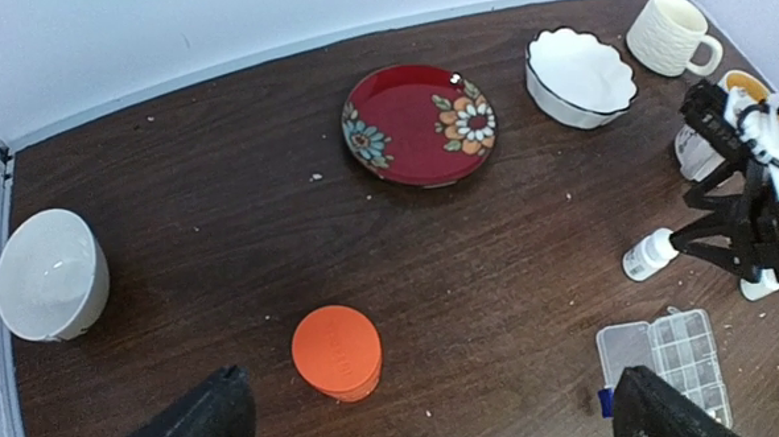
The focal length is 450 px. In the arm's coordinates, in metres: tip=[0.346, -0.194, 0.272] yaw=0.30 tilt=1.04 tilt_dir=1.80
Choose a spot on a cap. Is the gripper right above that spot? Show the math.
Cap: at (337, 355)
Spot straight below the gripper: (394, 428)
Gap right in the image ≈ -0.038 m
Gap up in the image ≈ 0.037 m
Image right, in the arm's axes = (cos(yaw), sin(yaw)) = (cos(0.30), sin(0.30)) = (0.955, 0.296)
Image up, in the arm's axes = (-sin(yaw), cos(yaw)) = (-0.296, 0.955)
Move = gap right × image right + gap up × image up = -0.038 × (0.955, 0.296) + 0.037 × (-0.296, 0.955) = (-0.047, 0.024) m
New position = tip + move = (0.346, -0.194) + (-0.047, 0.024) = (0.299, -0.170) m
Length of the move = √((-0.047)² + 0.024²) = 0.053 m
Lined up (within 0.02 m)? 0.053 ≥ 0.02, so no
